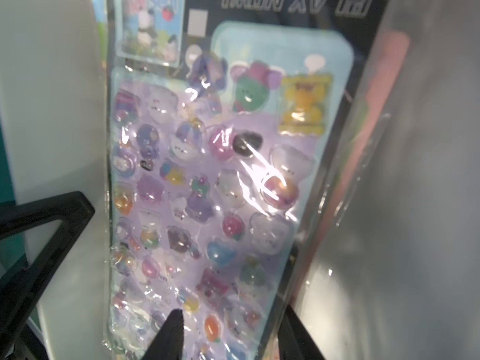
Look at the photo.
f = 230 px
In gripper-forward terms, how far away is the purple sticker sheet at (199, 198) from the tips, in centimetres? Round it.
3 cm.
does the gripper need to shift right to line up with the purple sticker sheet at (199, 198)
No.
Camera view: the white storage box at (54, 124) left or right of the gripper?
Left.
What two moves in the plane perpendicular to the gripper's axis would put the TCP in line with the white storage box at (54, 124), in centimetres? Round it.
Left 8 cm; up 7 cm.
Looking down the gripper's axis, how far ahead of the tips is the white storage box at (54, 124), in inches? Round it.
2 in.
